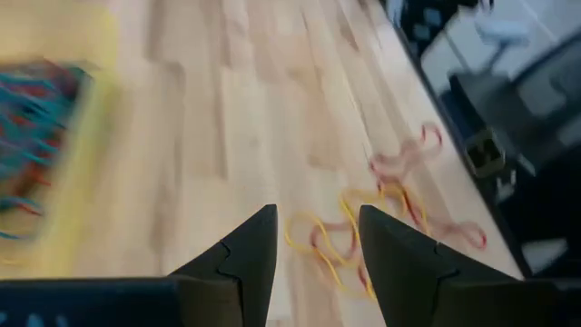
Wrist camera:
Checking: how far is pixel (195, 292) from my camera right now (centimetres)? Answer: Seen from the camera, pixel (195, 292) lies at a depth of 3.7 centimetres.
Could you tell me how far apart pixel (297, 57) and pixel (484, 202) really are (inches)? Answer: The direct distance between pixel (297, 57) and pixel (484, 202) works out to 12.4 inches.
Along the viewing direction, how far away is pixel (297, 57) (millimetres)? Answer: Pixel (297, 57) is at a depth of 415 millimetres.
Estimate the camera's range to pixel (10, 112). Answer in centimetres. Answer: The estimated depth of pixel (10, 112) from the camera is 23.2 centimetres.
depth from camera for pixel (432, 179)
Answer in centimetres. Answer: Pixel (432, 179) has a depth from the camera of 36.7 centimetres.
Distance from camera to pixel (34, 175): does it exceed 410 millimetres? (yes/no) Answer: no
